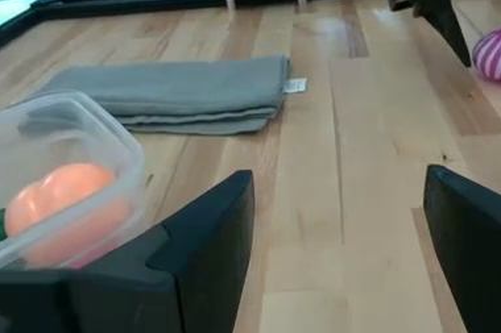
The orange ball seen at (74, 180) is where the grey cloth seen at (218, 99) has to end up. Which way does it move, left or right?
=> Left
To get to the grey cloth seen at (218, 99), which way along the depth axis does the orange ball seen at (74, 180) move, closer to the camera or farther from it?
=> Farther
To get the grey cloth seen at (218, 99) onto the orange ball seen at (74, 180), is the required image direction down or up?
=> Down
